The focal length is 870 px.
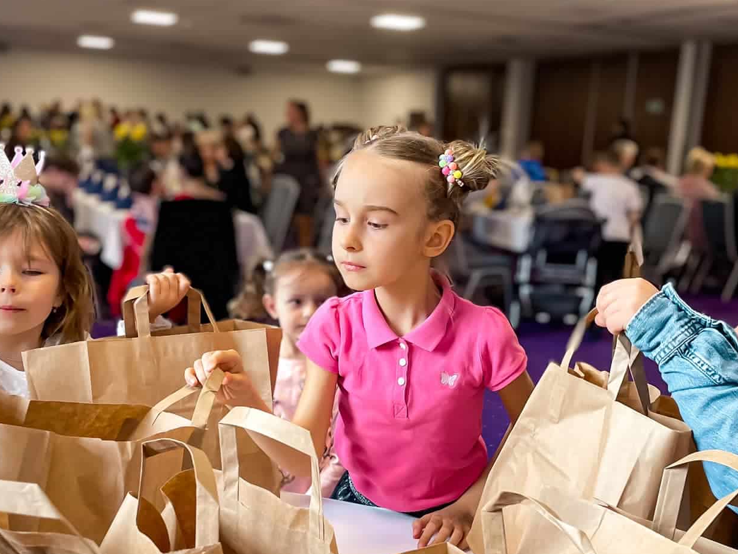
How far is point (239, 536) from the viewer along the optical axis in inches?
31.4

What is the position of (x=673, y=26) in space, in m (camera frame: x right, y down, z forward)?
(3.53, -2.89, 10.33)

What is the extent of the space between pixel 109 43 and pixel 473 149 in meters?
15.7

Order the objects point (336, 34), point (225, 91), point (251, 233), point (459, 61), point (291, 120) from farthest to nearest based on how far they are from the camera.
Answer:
point (225, 91) > point (459, 61) > point (336, 34) > point (291, 120) > point (251, 233)

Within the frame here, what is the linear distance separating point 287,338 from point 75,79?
17.5m

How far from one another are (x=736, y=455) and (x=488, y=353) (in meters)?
0.54

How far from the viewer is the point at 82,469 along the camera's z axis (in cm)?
89

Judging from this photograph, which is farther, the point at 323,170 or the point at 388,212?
the point at 323,170

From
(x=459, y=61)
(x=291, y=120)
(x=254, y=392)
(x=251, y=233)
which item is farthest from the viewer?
(x=459, y=61)

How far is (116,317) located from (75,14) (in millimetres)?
8018

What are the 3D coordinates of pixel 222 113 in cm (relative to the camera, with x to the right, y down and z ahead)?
(-319, -356, 1934)

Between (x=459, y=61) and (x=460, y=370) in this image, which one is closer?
(x=460, y=370)

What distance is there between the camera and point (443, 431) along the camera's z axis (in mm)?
1241

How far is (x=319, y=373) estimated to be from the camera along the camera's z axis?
1.27m

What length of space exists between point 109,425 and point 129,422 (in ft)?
0.08

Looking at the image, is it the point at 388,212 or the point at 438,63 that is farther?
the point at 438,63

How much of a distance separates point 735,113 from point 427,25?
4246 mm

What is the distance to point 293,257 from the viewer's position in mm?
2136

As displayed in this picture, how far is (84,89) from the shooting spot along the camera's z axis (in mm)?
18083

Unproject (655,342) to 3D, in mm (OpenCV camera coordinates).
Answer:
(294, 68, 895)

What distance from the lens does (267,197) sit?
572cm

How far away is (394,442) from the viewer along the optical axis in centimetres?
125

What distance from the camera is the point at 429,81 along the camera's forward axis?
17.6m
